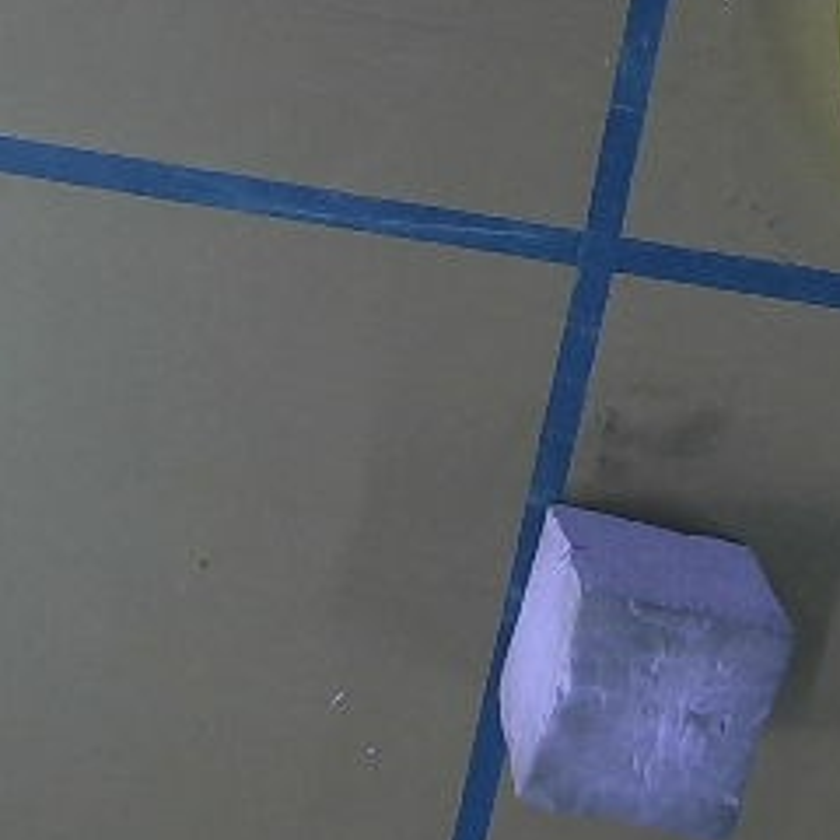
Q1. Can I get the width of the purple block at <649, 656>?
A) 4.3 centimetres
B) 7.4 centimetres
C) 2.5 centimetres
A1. B) 7.4 centimetres

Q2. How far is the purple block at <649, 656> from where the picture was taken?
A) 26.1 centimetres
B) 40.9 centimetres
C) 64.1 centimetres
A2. B) 40.9 centimetres

